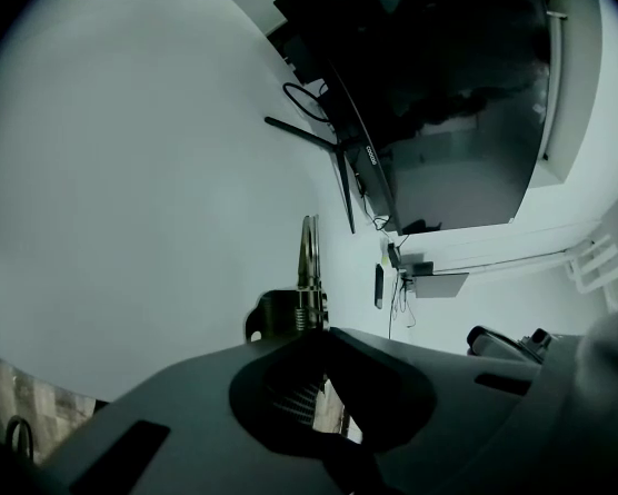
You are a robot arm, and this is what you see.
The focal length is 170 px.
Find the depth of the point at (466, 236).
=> Along the camera's viewing axis, the point at (466, 236) is 31.2 inches out.
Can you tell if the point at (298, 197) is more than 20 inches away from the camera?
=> No.
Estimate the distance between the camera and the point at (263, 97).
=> Measured from the camera, the point at (263, 97) is 8.6 inches away.
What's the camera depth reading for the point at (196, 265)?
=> In this image, the depth of the point at (196, 265) is roughly 5.4 inches.
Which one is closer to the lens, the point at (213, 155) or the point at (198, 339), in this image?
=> Checking the point at (213, 155) against the point at (198, 339), the one with less depth is the point at (198, 339).
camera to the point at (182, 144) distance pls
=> Measured from the camera, the point at (182, 144) is 5.0 inches away.
